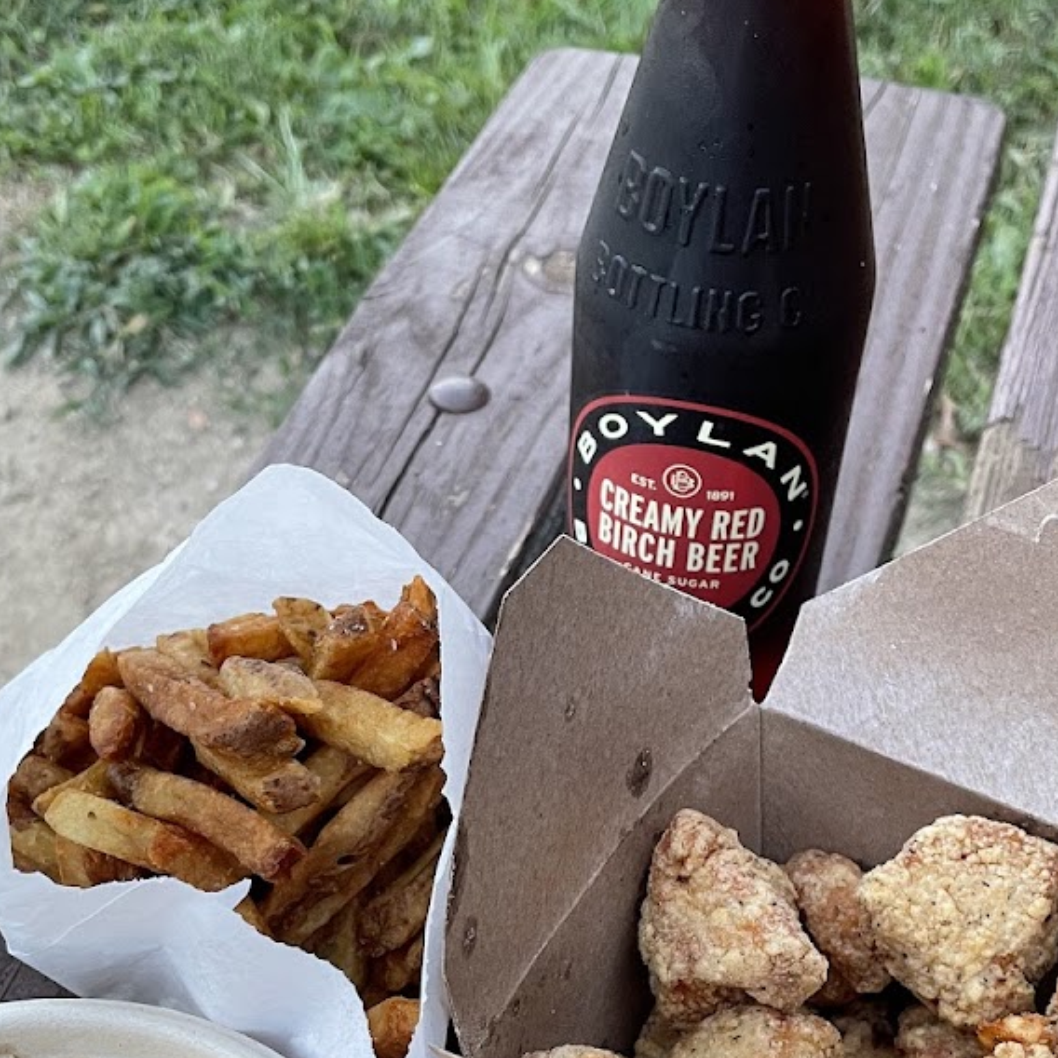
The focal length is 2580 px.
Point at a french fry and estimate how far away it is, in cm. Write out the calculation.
Location: (339, 714)
Opposite edges: (220, 669), (440, 755)
Size in the image = √((440 - 220)² + (755 - 669)²) = 236 px
Physical size ≈ 4.3 cm
Depth = focal length × physical size / size in the image = 2580 × 4.3 / 236 = 47.0 cm
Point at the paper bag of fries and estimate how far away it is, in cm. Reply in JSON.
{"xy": [248, 796], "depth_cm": 47.1}
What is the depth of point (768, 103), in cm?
49.6
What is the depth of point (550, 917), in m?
0.46
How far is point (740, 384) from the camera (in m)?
0.51
